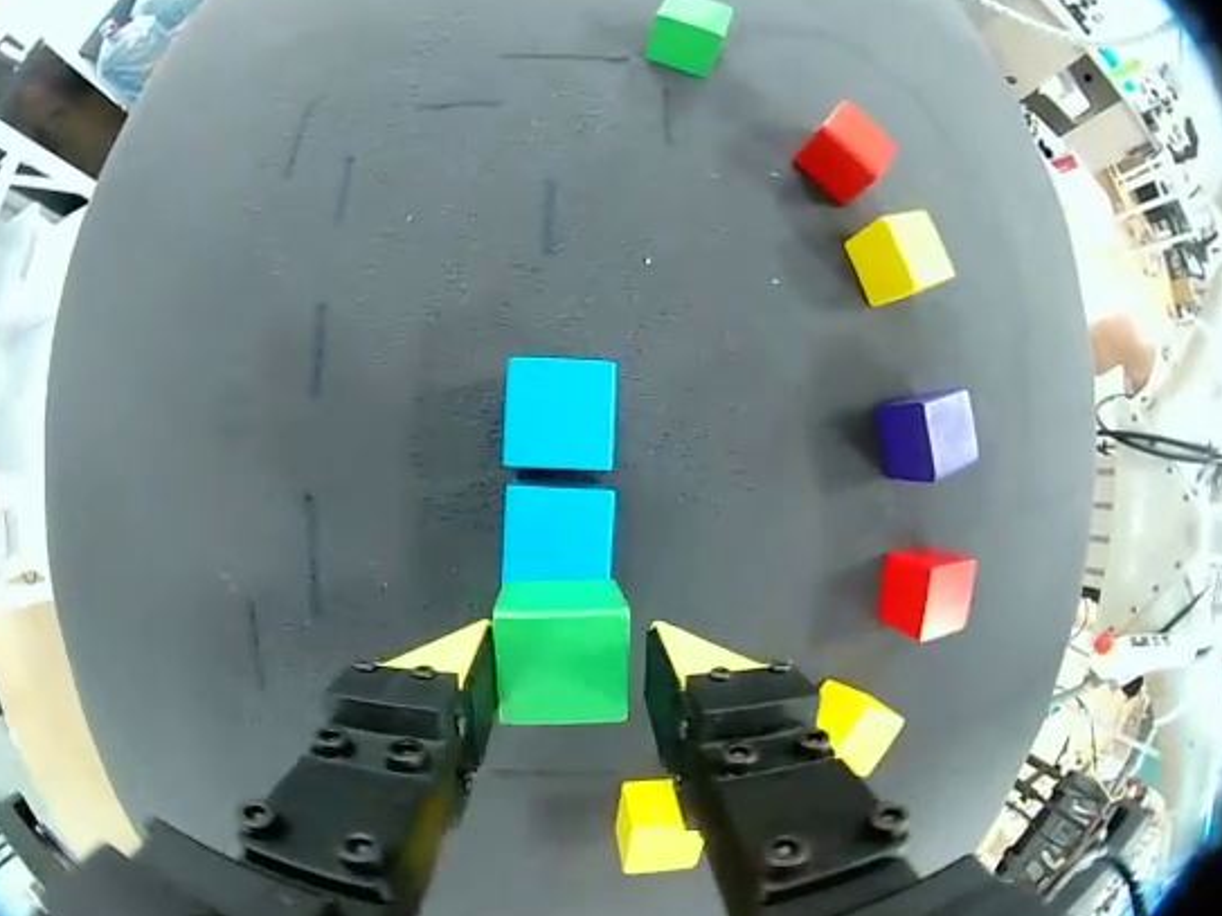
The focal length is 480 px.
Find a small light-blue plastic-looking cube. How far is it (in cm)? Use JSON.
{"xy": [556, 399], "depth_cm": 12.7}
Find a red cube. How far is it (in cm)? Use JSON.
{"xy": [847, 156], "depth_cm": 13.6}
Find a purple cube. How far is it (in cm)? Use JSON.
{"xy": [926, 428], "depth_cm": 13.3}
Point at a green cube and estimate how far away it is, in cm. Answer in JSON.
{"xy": [561, 631], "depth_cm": 9.7}
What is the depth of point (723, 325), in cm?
16.0
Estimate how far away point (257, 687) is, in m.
0.151
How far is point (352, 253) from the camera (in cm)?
15.5
